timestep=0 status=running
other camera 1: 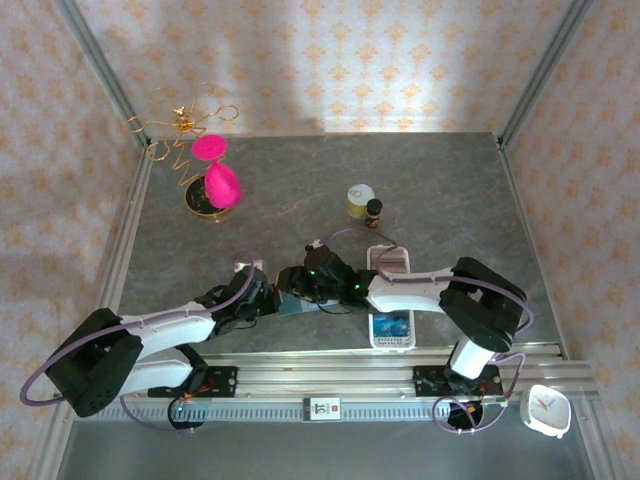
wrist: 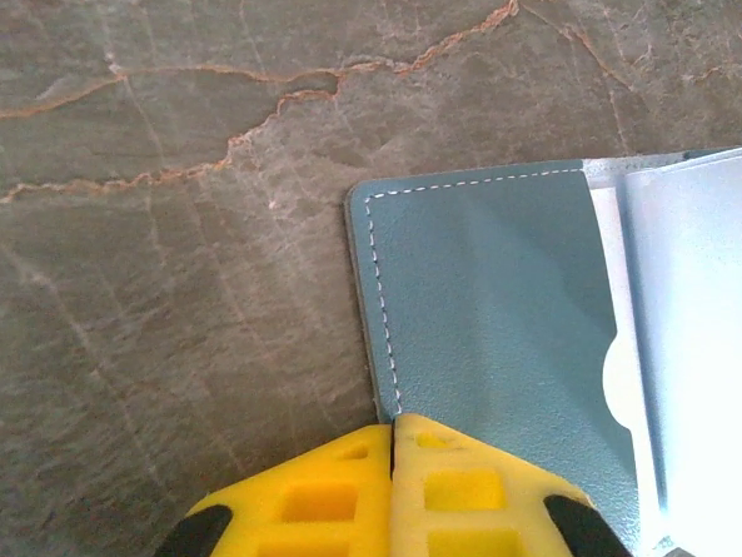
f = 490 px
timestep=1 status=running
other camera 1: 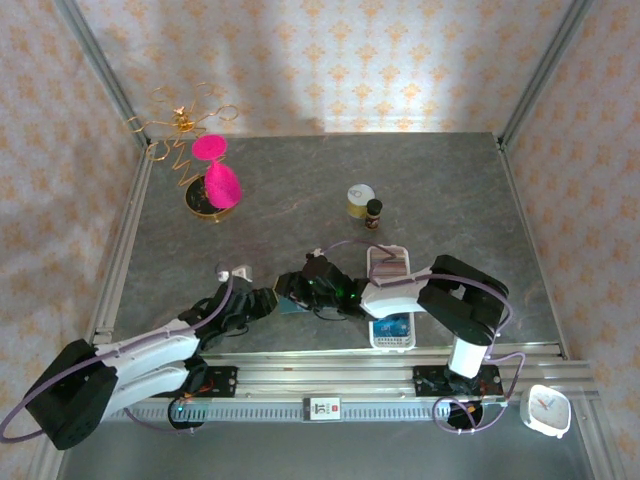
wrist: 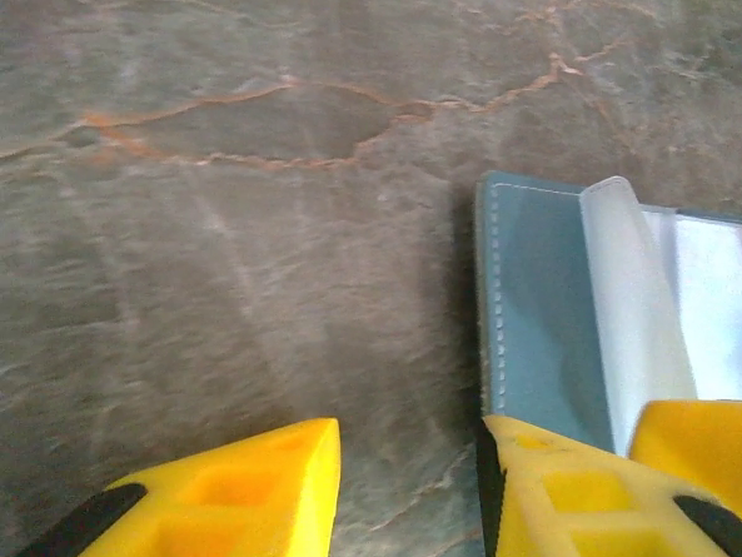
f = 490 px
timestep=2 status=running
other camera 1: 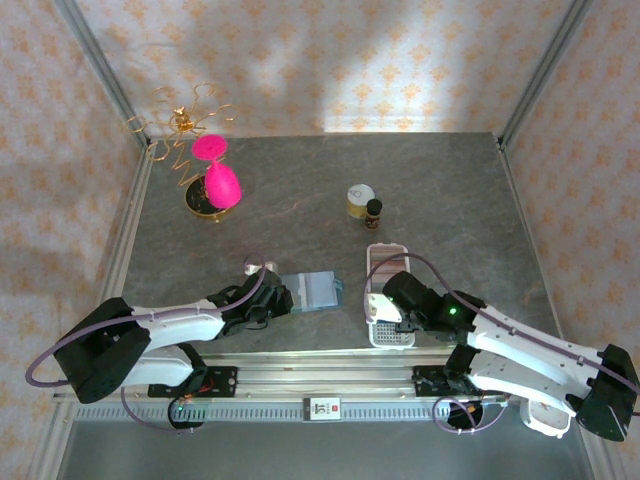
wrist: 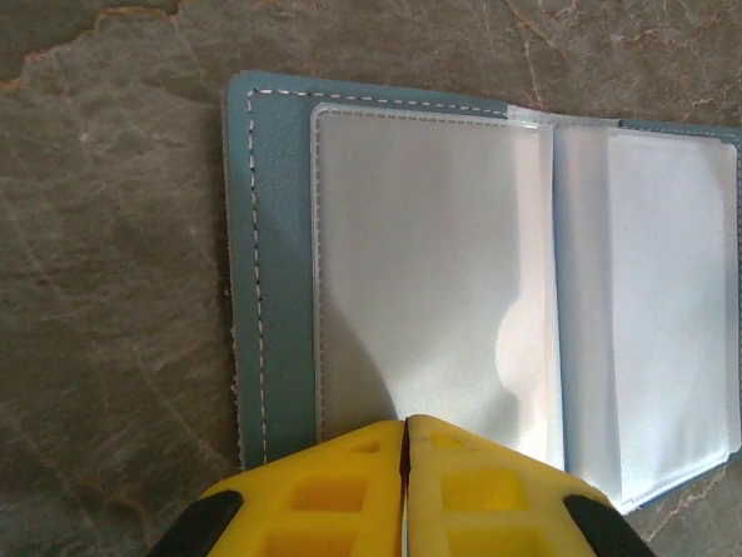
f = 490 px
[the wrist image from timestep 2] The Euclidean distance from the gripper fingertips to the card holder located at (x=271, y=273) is 4.1 cm.
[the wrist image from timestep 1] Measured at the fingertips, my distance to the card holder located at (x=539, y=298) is 4.7 cm.
